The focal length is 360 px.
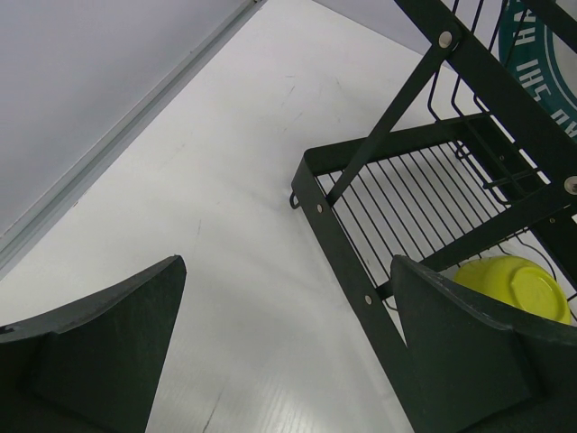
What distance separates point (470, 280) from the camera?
35.1 centimetres

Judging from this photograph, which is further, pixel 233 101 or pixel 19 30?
pixel 233 101

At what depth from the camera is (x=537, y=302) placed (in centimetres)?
32.4

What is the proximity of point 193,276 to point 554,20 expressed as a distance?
0.337m

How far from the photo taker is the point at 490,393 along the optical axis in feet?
0.246

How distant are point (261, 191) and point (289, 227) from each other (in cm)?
5.4

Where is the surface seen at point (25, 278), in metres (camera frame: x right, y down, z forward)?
(-0.232, 0.049, 0.306)

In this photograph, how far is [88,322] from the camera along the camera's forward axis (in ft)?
0.260

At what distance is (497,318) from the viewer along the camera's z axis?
80 millimetres

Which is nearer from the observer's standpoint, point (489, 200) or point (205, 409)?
point (205, 409)

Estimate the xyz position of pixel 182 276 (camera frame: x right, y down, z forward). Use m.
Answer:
(-0.045, 0.022, 0.146)

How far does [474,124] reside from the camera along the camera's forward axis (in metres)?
0.461

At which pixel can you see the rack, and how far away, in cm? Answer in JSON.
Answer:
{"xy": [334, 217], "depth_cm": 32.2}

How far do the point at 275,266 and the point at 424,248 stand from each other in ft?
0.582

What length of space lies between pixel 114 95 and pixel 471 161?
1.601 ft

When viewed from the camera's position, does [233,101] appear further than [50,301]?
Yes

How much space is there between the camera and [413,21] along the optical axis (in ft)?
0.649

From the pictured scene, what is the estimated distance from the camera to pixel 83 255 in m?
0.326
